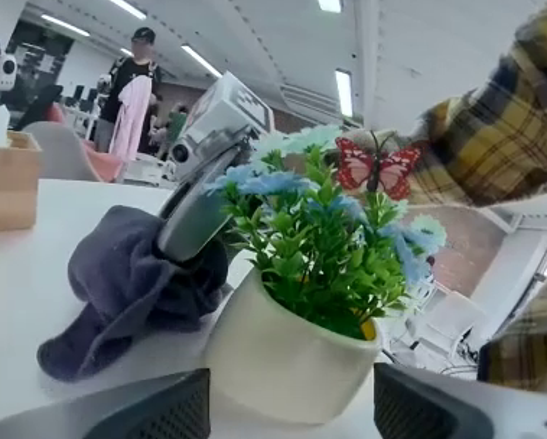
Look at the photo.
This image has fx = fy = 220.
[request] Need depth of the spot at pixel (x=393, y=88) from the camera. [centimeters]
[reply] Somewhere near 286.2 centimeters.
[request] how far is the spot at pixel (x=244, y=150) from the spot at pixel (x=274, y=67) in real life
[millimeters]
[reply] roughly 4896 millimeters
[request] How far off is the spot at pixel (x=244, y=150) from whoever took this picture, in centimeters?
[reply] The camera is 16.9 centimeters from the spot at pixel (x=244, y=150).
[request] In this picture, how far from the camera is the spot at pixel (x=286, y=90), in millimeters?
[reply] It's 4469 millimeters away.
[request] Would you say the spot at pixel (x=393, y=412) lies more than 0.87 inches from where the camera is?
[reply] Yes
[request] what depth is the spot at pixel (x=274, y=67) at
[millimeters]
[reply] Estimated at 4051 millimeters.
